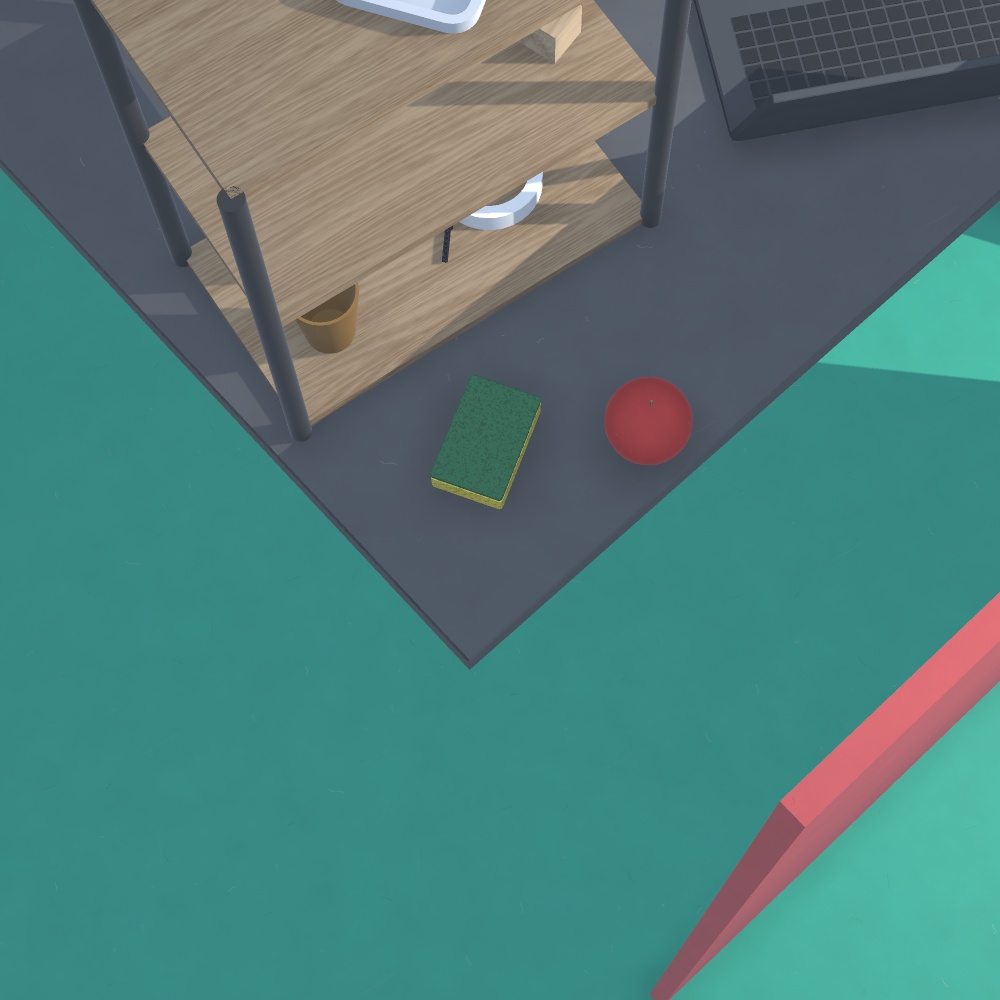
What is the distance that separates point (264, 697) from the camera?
2346 mm

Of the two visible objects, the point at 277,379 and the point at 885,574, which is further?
the point at 885,574

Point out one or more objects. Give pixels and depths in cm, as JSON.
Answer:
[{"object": "sponge", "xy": [486, 441], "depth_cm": 171.5}]

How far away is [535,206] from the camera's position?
1.814 metres

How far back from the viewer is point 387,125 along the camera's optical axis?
1600 mm

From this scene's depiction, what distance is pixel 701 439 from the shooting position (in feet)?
5.723

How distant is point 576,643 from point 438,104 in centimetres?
92.5

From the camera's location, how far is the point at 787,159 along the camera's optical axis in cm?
184.0

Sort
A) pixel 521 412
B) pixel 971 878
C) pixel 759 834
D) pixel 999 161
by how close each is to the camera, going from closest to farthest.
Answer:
pixel 759 834, pixel 521 412, pixel 999 161, pixel 971 878

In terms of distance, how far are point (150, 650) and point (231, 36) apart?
1142mm

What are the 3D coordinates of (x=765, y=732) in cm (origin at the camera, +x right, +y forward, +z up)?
(32.3, 232.4, -28.3)

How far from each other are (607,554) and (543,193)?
69.2 centimetres

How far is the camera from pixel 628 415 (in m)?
1.680

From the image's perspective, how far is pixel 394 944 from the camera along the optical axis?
7.365 ft

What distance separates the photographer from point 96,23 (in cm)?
142.9

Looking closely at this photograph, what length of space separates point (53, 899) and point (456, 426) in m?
0.912

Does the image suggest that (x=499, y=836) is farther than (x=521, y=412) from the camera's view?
Yes

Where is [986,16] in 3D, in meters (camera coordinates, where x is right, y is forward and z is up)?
(0.478, 1.877, 0.475)
